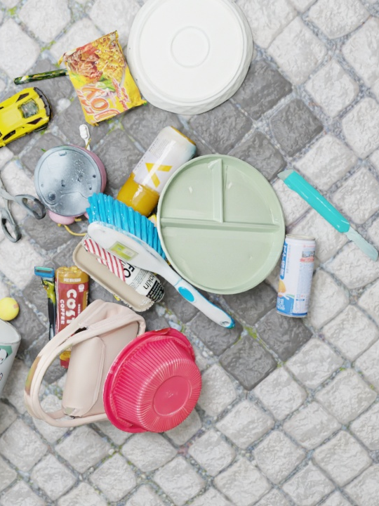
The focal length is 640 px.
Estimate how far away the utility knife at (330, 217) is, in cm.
108.5
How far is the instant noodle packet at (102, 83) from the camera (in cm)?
104.4
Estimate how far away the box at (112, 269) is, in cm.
106.6
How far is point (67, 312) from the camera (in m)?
1.092
